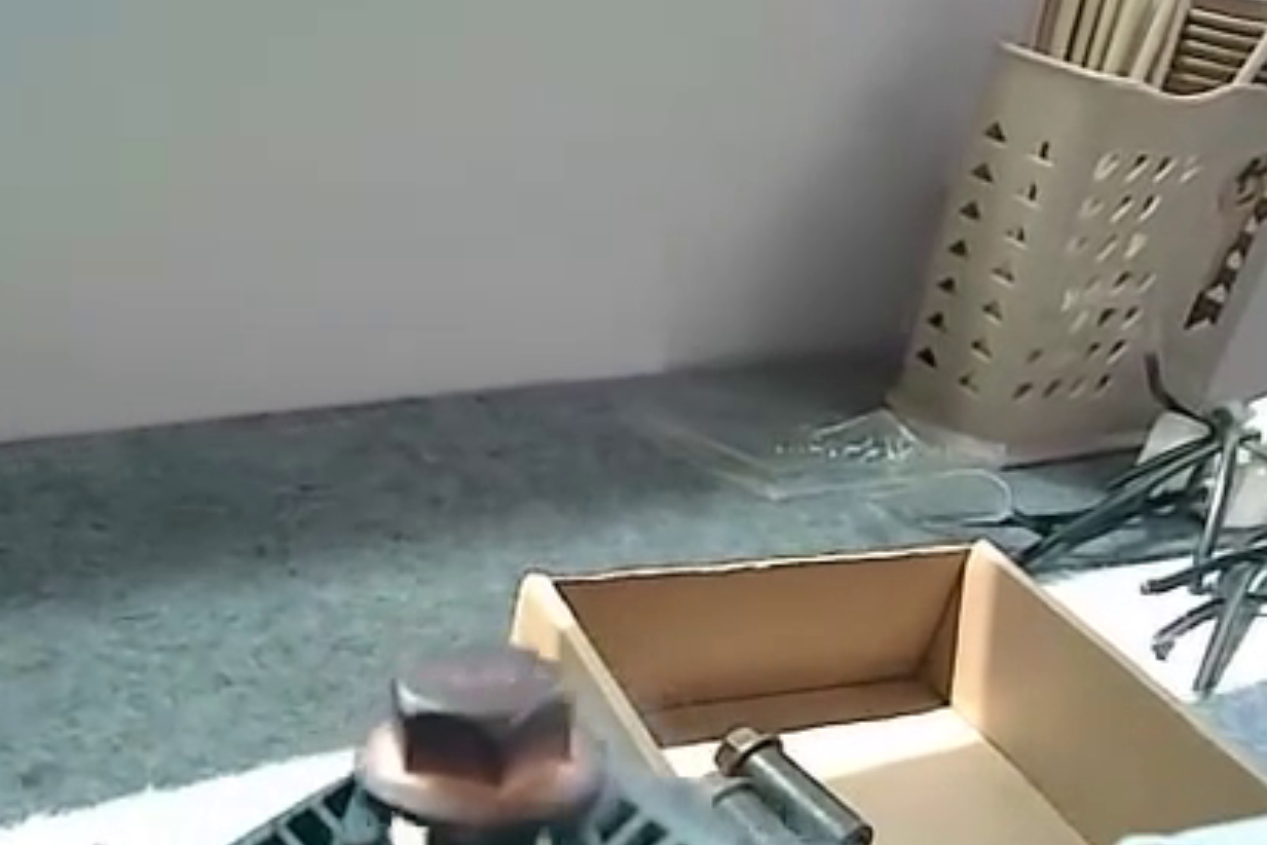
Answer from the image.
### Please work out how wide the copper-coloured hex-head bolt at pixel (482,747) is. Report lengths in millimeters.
17

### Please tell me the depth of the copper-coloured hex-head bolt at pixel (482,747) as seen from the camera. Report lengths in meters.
0.109

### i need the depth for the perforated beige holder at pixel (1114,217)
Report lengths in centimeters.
54.5

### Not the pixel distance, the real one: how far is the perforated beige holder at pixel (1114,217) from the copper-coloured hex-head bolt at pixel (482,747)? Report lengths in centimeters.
52.7

